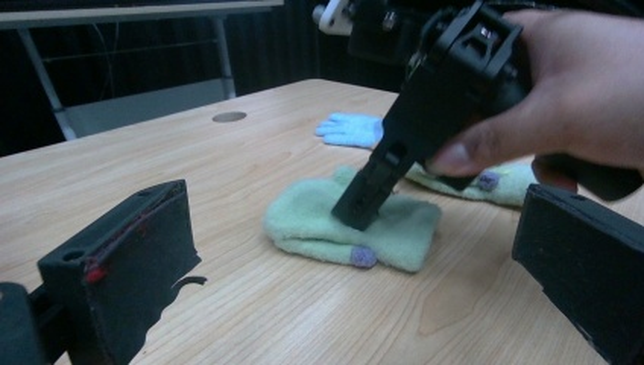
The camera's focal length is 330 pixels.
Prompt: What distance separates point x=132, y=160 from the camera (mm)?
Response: 364 mm.

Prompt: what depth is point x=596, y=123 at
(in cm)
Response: 12.3 cm.

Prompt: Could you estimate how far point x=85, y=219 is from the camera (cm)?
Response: 26.5 cm.

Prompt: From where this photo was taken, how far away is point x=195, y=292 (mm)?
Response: 194 mm.

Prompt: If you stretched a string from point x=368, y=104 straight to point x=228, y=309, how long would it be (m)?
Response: 0.402 m.

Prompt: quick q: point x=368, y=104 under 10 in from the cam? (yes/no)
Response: No.

